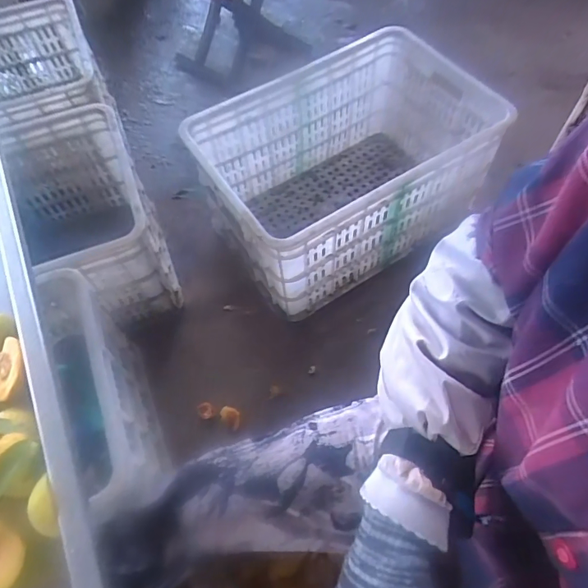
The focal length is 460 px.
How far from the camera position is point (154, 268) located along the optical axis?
2.732ft

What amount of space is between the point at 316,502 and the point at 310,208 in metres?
0.76

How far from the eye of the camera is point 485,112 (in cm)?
87.0

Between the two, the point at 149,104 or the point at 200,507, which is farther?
the point at 149,104

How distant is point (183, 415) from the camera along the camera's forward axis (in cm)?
81.8

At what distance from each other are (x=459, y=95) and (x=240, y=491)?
0.84 metres

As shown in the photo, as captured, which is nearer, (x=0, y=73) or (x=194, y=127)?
(x=194, y=127)

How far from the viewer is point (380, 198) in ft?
2.47

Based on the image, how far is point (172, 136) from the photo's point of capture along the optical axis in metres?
1.24

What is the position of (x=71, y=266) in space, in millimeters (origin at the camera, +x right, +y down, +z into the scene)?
(-345, -43, 715)

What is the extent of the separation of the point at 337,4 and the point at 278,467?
6.688ft

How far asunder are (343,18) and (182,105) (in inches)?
41.79

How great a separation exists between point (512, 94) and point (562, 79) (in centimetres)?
18.9

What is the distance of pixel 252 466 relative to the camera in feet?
1.38

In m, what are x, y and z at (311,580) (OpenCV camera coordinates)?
(0.022, 0.350, 0.562)

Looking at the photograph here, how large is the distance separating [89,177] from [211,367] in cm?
51.1

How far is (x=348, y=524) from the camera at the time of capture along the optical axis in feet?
1.39

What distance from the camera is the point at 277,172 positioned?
107.3cm

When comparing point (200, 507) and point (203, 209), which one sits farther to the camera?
point (203, 209)

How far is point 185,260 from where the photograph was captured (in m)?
1.04

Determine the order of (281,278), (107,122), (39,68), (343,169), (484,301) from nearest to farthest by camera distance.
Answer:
(484,301) < (281,278) < (107,122) < (343,169) < (39,68)

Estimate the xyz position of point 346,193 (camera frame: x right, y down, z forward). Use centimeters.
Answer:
(12.3, -23.4, 107.1)

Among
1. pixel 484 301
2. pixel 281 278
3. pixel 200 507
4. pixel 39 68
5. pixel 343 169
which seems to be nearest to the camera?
pixel 484 301
